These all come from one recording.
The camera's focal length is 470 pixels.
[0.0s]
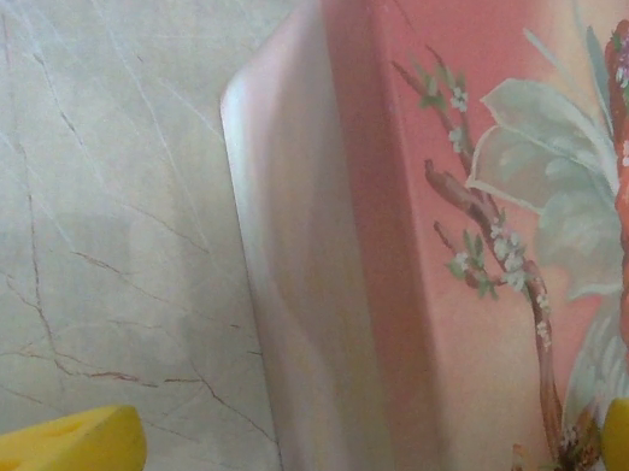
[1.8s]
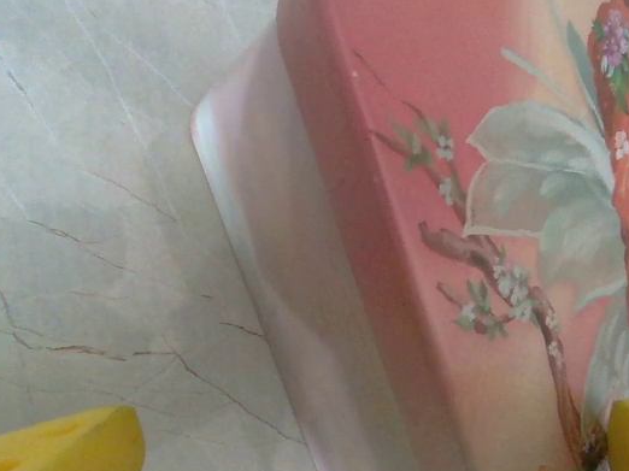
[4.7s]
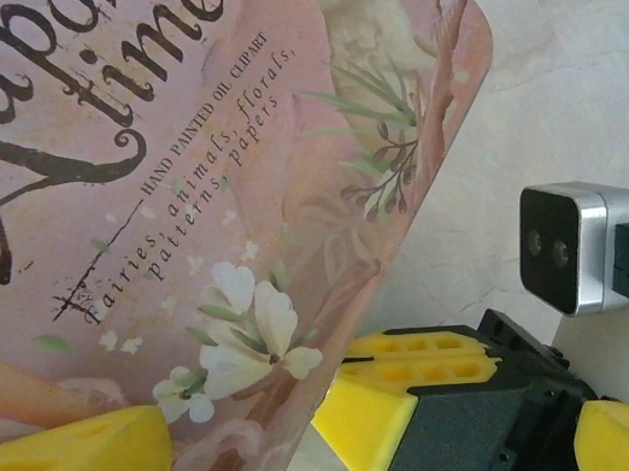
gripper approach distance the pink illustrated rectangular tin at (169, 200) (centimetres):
2.4
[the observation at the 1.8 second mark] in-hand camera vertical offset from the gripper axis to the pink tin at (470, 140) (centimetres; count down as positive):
-5.6
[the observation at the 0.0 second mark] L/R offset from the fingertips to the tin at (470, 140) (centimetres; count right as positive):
1.6
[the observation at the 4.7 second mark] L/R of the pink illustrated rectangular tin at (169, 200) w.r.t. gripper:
left
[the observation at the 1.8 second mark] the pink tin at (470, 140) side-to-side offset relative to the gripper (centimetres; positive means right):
1.5
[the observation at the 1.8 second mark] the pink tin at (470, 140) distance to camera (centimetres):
7.2
